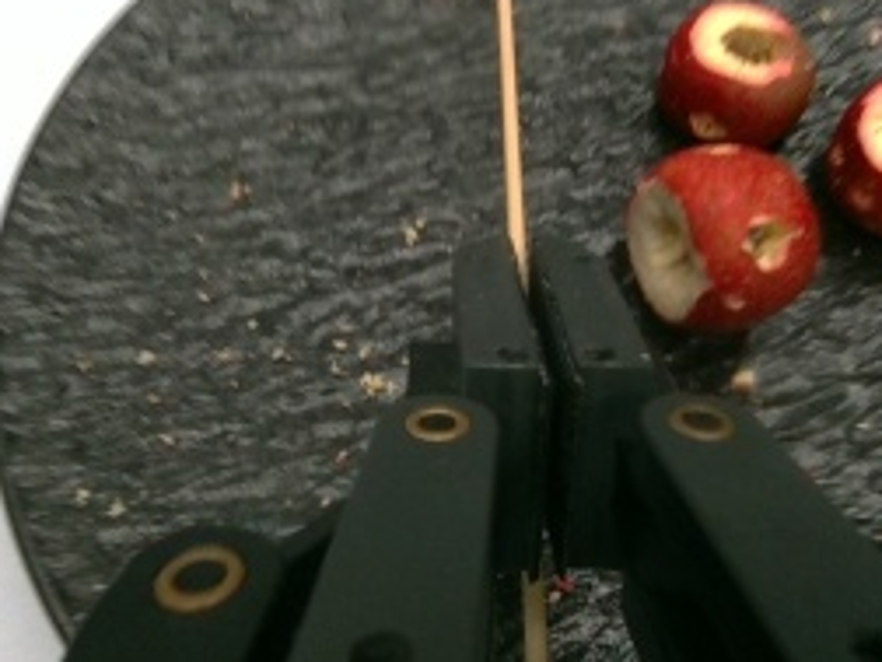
Prompt: If you push the fruit seen at [722, 215] toward the centre of the photo, on which side of it are you, right or left?
Response: right

Prompt: To approach the round black plate seen at [264, 176], should a gripper at the image's centre head right or left in the picture?
Response: left

Prompt: From the point of view of a person staring straight into this camera, is the fruit seen at [722, 215] toward their right or left?
Response: left

